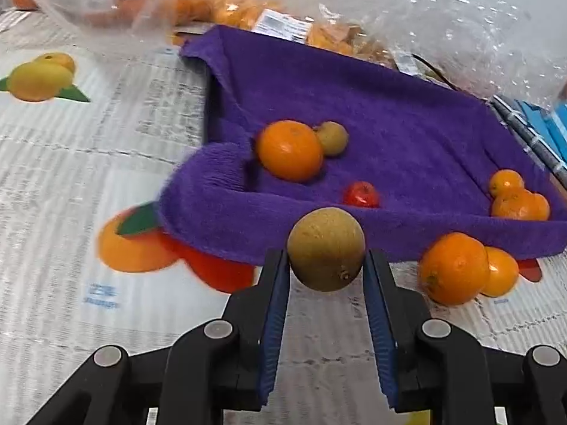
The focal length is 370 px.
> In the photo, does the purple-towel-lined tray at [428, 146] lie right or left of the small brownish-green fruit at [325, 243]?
right
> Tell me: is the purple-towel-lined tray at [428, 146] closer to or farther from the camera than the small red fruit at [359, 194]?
farther
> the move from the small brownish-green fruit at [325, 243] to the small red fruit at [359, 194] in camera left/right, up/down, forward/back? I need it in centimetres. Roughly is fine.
2 cm right / 1 cm up / 11 cm forward
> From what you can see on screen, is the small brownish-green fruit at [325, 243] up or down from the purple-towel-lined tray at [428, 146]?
down
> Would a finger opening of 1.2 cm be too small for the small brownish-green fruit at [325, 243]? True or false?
true
